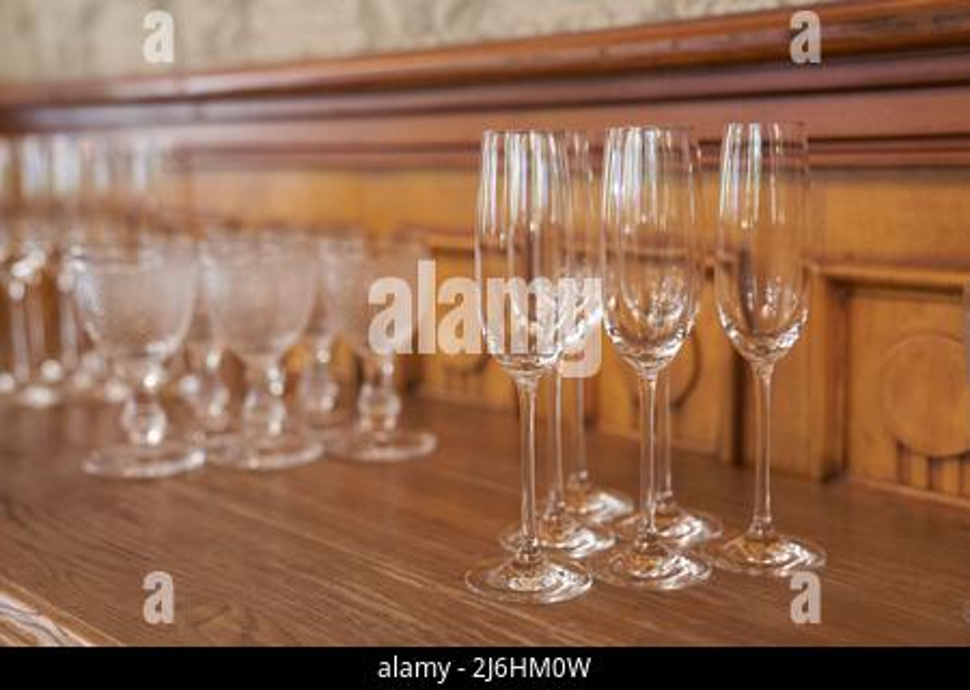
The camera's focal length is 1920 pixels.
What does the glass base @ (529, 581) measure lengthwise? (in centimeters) 6.3
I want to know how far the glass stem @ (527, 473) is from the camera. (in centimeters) 97.5
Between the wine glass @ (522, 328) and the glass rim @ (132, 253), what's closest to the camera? wine glass
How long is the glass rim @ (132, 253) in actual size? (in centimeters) 8.6
